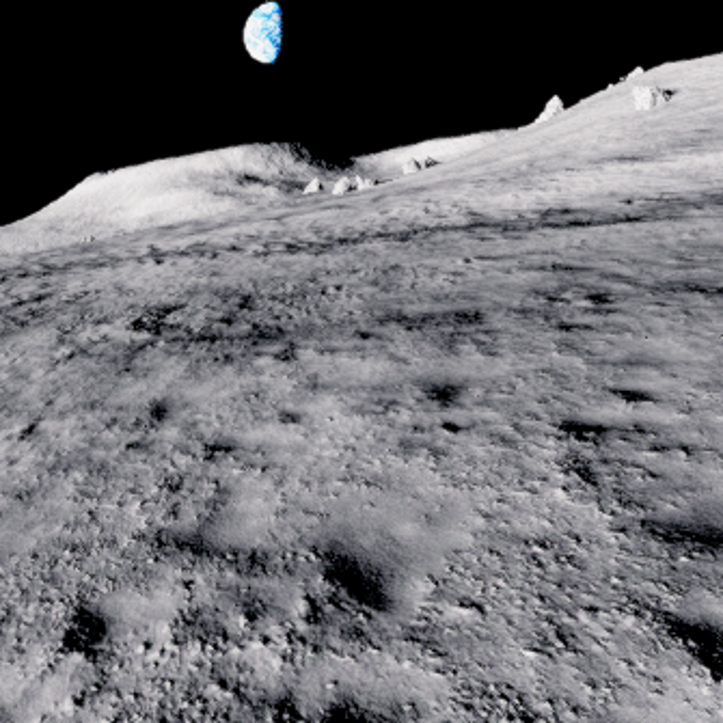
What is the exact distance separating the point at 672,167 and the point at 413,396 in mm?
32184

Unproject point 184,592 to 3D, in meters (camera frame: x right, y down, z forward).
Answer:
(-1.35, 1.69, 5.61)

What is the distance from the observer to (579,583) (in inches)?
193

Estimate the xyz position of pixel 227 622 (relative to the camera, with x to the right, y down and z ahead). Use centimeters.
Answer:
(-93, 174, 514)

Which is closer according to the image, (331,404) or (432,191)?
(331,404)

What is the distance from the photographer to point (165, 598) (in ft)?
18.3

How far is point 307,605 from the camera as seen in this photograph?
204 inches

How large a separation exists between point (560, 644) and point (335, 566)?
1.80 meters

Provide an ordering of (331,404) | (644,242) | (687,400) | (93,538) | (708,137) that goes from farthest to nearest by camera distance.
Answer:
(708,137), (644,242), (331,404), (687,400), (93,538)

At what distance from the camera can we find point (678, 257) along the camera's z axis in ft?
49.5

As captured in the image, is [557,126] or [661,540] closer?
[661,540]

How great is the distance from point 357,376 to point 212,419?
2194 millimetres

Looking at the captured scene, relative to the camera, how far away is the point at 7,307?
28970mm

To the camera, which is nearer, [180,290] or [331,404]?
[331,404]

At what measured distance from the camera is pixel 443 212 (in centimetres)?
3798

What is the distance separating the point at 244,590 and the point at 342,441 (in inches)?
109

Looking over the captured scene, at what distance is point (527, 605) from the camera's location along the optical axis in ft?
15.7

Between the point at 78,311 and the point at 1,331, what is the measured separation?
2.49 m

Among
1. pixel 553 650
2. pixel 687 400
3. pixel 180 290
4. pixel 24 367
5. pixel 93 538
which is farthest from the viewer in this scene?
pixel 180 290

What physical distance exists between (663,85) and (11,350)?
7145 cm

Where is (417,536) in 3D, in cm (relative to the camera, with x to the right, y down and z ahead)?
(43, 132, 582)

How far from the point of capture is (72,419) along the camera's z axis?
1074 cm

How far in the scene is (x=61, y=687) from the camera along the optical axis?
189 inches
